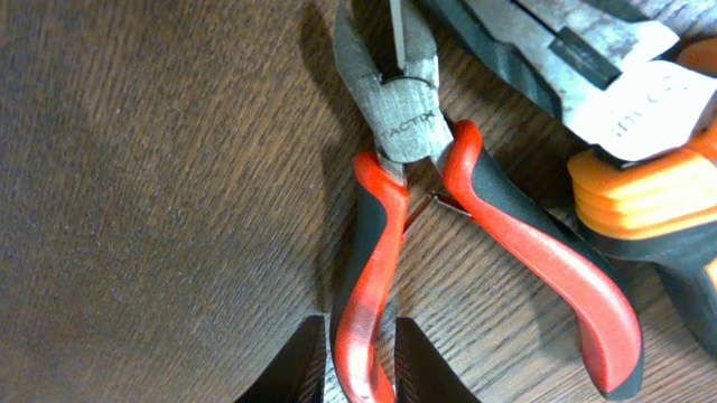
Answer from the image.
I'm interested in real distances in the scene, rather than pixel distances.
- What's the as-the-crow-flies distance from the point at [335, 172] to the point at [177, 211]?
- roughly 4.2 cm
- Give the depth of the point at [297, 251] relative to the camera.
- roughly 9.3 cm
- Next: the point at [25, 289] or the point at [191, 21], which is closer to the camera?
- the point at [191, 21]
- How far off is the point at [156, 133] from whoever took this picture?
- roughly 8.2 cm
